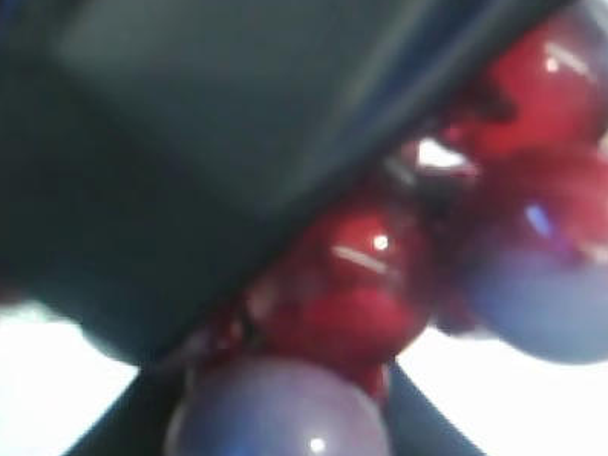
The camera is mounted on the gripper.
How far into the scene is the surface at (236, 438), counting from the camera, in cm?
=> Roughly 6.6cm.
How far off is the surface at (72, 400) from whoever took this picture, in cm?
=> About 42.2cm.
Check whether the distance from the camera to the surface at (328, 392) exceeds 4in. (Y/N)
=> N
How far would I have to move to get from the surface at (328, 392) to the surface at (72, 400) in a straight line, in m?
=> The distance is about 0.384m.
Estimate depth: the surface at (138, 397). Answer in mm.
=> Close to 89mm.
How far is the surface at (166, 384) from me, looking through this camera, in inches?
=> I'd estimate 3.6in.
